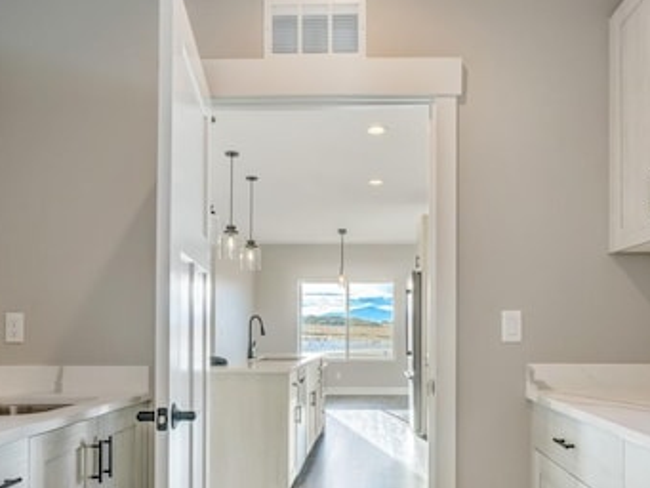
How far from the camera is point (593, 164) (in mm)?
2566

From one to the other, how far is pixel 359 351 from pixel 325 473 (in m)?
6.52

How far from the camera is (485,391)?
2480 millimetres

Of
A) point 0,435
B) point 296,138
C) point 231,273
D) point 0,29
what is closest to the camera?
point 0,435

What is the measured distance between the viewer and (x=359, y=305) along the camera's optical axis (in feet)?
38.1

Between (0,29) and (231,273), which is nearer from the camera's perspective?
(0,29)

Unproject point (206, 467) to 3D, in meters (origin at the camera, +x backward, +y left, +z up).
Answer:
(-2.42, 0.46, -0.86)

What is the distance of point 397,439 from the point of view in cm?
686

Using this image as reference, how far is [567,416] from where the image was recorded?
205cm

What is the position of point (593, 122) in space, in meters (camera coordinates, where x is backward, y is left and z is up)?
(-2.58, -1.04, 0.46)

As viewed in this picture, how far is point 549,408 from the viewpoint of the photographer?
7.26 ft

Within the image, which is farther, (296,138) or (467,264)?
(296,138)

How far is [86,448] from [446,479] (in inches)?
52.2

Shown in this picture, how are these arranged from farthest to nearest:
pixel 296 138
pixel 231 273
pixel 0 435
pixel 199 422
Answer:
pixel 231 273 → pixel 296 138 → pixel 199 422 → pixel 0 435

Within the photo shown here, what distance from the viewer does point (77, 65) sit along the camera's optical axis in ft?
8.70

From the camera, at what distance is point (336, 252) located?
11.6 m

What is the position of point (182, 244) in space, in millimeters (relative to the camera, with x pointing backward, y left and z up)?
(-1869, 411, -7)

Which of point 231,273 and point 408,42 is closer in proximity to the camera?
point 408,42

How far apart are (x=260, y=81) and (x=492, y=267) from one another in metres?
1.16

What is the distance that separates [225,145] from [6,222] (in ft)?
9.41

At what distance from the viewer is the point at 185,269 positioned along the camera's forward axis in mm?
1928

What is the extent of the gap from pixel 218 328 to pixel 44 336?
21.8 ft

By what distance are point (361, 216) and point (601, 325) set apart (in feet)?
20.5
